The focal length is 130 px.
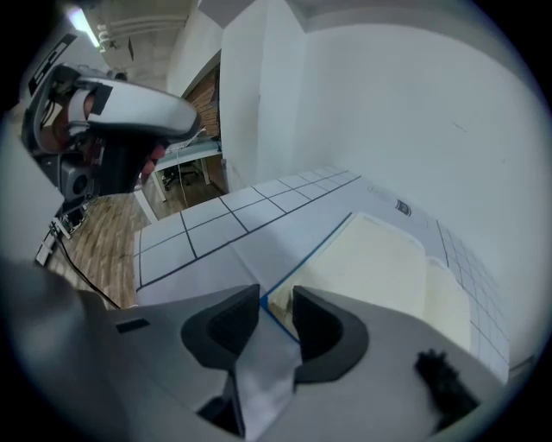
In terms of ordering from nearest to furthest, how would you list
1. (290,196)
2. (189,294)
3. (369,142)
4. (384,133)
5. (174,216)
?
(189,294) → (174,216) → (290,196) → (384,133) → (369,142)

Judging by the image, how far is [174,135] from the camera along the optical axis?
6.5cm

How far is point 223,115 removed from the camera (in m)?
0.558

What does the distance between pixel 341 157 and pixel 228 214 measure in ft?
1.513

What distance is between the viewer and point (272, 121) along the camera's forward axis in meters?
0.434

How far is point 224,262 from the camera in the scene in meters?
0.133

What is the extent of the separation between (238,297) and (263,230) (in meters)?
0.106

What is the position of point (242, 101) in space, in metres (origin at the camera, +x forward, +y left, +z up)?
(0.414, 0.141, 0.485)

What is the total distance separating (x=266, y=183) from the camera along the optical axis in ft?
0.915

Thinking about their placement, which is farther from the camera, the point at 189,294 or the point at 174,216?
the point at 174,216

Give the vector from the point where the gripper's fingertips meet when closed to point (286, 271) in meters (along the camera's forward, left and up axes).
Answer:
(0.026, -0.017, -0.002)

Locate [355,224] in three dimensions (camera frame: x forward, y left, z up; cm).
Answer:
(20.2, -13.3, -0.7)

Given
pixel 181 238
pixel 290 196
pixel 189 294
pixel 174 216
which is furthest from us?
pixel 290 196

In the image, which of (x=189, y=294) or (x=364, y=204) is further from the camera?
(x=364, y=204)

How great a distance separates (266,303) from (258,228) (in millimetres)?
97

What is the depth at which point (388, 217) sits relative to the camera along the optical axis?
0.231m

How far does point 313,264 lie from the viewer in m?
0.139

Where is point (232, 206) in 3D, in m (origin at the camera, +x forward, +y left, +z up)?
(0.208, 0.074, 0.022)

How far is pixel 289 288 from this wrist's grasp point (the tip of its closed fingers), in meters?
0.026

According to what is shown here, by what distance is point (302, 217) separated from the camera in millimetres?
204

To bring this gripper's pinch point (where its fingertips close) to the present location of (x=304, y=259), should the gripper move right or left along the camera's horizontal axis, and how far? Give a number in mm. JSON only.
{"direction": "right", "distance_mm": 39}

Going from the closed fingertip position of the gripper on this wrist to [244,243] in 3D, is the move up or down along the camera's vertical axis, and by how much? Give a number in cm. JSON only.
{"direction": "up", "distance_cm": 2.5}

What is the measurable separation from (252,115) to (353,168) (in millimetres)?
429

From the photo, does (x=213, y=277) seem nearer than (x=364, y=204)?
Yes

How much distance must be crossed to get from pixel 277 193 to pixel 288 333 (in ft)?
0.717

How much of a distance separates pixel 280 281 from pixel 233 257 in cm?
5.9

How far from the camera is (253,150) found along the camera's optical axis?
0.498m
